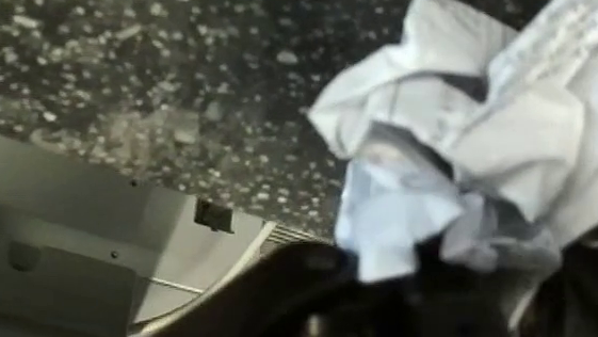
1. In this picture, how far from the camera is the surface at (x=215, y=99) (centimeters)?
16.0 centimeters or so.
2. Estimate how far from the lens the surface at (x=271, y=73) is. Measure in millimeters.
Roughly 153 millimeters.
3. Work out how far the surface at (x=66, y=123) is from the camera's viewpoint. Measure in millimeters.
Around 168 millimeters.
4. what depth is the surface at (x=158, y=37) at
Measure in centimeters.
The depth is 14.5 centimeters.
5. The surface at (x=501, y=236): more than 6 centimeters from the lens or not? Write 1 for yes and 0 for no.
1
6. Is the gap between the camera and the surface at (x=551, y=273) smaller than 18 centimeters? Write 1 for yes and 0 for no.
1
